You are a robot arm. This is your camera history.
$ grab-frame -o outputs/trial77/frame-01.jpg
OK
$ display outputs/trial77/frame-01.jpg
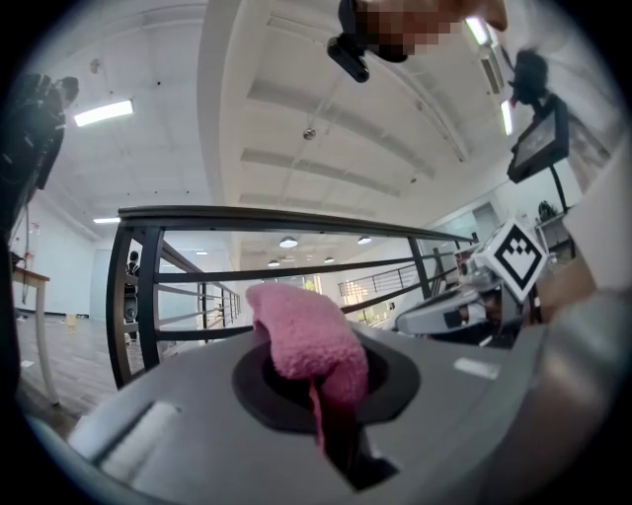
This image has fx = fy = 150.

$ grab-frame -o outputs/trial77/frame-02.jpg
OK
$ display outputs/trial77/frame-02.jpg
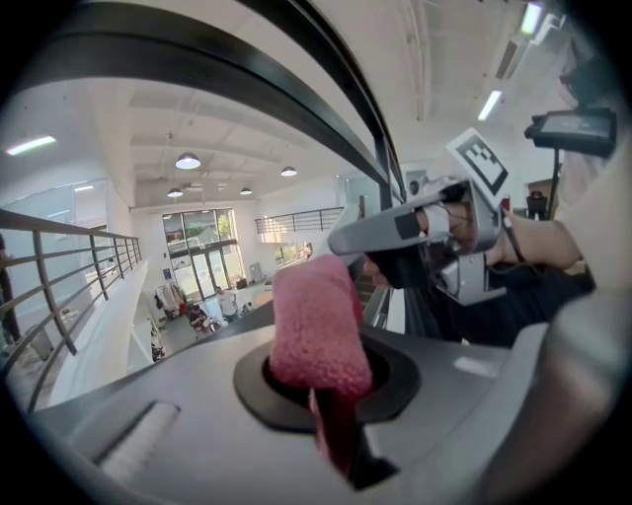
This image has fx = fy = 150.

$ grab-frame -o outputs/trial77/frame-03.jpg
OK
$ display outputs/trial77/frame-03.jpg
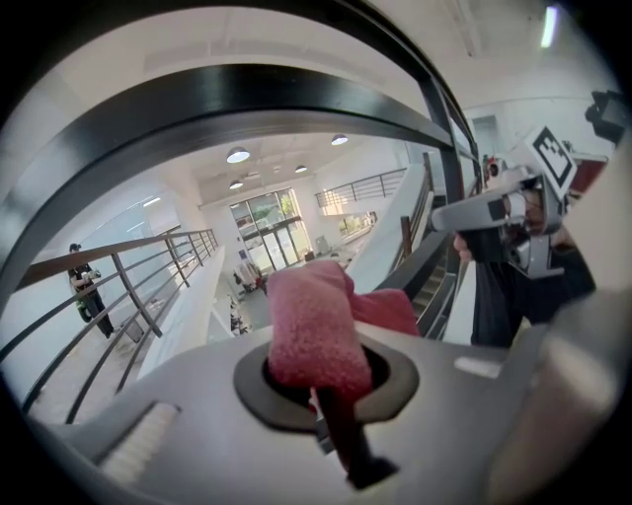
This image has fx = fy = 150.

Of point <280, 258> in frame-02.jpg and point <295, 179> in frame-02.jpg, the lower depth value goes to point <295, 179> in frame-02.jpg.
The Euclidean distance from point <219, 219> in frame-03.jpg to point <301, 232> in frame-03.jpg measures 4053mm.
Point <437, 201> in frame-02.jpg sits 106mm from the camera.
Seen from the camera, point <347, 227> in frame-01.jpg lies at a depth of 743mm.
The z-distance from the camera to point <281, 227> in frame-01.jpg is 586mm.
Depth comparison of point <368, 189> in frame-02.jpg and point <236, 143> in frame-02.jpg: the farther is point <368, 189> in frame-02.jpg.
